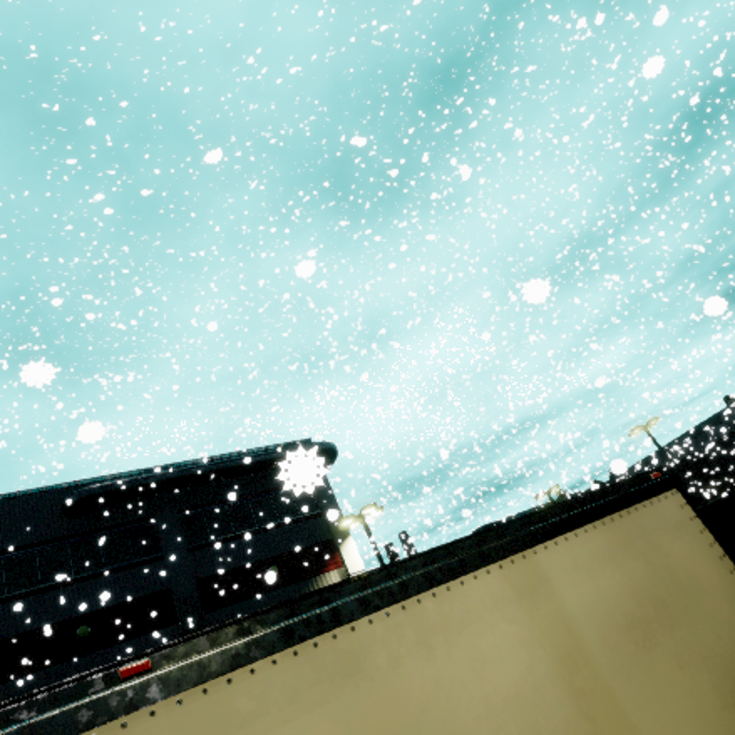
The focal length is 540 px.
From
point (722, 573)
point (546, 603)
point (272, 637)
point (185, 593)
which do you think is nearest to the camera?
point (272, 637)

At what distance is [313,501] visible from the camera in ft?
91.0

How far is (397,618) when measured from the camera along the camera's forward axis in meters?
3.12

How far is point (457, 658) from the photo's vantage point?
10.3 ft

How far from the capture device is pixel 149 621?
21011mm

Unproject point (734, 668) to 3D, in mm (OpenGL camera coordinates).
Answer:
(2623, -2172, -4010)

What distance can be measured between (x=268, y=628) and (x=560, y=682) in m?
1.86

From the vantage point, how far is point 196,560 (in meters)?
23.3

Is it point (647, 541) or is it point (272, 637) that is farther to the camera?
point (647, 541)

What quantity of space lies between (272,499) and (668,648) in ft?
80.0

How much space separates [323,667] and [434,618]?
2.52ft

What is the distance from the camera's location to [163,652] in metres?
2.53

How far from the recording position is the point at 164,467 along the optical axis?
25.0 meters

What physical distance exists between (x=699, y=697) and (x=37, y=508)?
2440 cm

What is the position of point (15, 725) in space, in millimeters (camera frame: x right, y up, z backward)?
(-1446, -1467, -2114)

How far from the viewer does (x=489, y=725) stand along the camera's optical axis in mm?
2977

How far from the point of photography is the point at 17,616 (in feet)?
63.0

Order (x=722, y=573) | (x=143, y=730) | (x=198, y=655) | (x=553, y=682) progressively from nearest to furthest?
(x=143, y=730) < (x=198, y=655) < (x=553, y=682) < (x=722, y=573)

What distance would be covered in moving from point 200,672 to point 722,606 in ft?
13.3

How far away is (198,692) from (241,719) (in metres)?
0.24

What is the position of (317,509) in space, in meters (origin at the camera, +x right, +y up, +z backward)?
(-2.70, -7.34, -27.52)

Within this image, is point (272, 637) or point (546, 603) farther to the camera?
point (546, 603)

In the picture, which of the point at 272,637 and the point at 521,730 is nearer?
the point at 272,637
